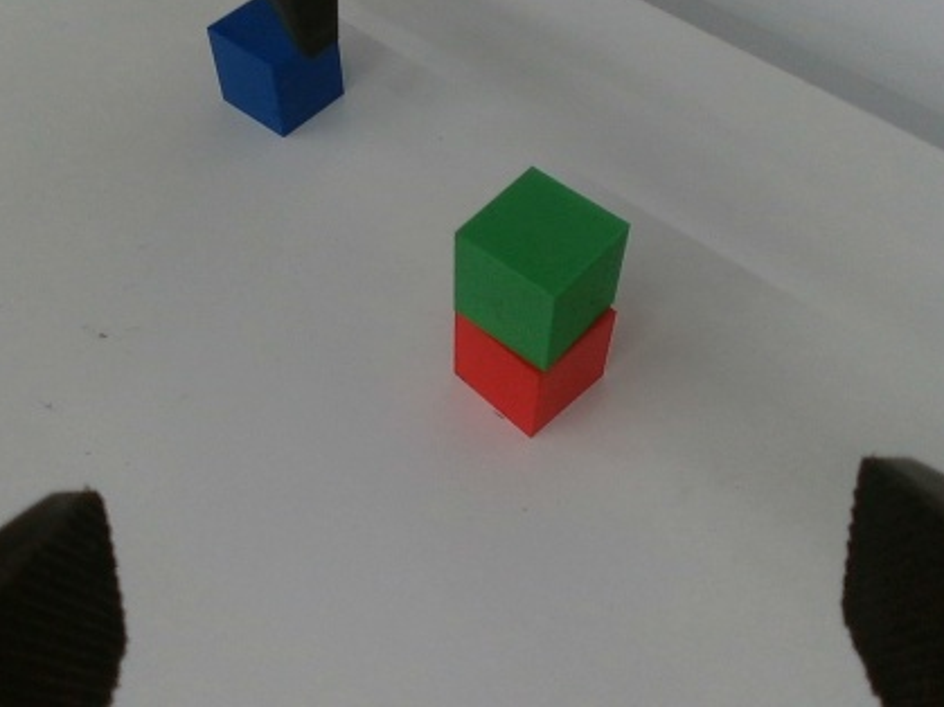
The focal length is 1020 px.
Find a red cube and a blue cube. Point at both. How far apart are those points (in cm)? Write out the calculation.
Red cube: at (535, 374), depth ≈ 41.3 cm
Blue cube: at (271, 68), depth ≈ 53.2 cm
Offset in the image plane ≈ 19.7 cm
Depth offset = 53.2 − 41.3 = 11.9 cm
Total distance = √(offset in the image plane² + depth offset²) = √(19.7² + 11.9²) = 23.0 cm
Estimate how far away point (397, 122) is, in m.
0.569
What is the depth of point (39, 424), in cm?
44.9
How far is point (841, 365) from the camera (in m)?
0.474
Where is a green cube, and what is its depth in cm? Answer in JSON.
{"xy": [541, 262], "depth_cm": 38.2}
